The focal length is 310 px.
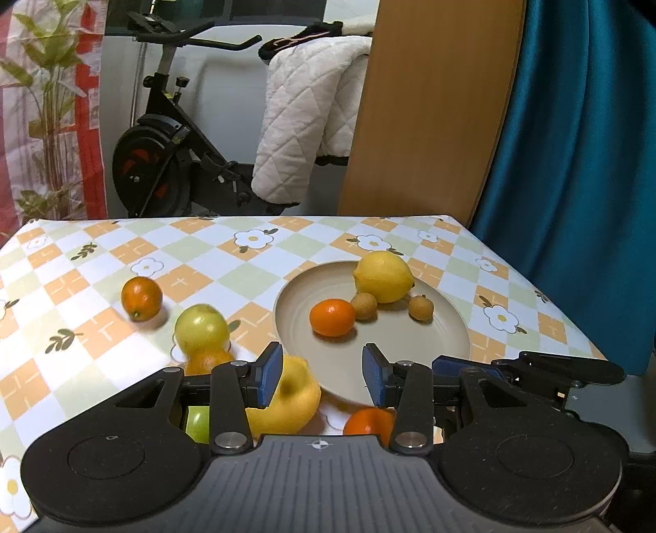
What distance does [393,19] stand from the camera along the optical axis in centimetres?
44.3

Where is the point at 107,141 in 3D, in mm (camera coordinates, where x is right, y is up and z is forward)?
(-1009, 643, 1088)

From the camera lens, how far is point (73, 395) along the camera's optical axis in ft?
0.591

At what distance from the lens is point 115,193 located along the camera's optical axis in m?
1.205

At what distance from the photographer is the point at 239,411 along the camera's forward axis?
72 mm

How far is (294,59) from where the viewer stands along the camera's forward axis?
0.686 m

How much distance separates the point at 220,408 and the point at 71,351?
25.3 cm

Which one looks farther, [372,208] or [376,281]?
[372,208]

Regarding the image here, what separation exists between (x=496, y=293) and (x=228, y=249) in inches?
15.28

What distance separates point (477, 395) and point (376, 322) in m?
0.238

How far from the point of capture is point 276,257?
39.5 centimetres

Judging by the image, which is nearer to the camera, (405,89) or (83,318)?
(83,318)

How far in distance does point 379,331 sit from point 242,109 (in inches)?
48.76

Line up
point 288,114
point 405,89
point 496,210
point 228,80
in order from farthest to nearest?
point 228,80 > point 288,114 > point 496,210 > point 405,89

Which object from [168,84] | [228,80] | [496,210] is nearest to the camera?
[496,210]

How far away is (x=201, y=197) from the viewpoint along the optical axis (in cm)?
115.4

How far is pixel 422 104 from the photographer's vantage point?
0.536 metres

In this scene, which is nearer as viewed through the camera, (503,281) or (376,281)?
(376,281)

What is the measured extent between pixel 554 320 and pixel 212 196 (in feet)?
3.766

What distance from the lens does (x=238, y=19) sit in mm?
1002

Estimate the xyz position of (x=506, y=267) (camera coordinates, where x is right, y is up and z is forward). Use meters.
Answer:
(0.332, 0.018, 0.475)

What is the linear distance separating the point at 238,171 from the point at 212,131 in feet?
1.527

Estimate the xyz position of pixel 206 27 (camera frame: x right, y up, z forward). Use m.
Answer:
(-0.328, 0.714, 0.612)
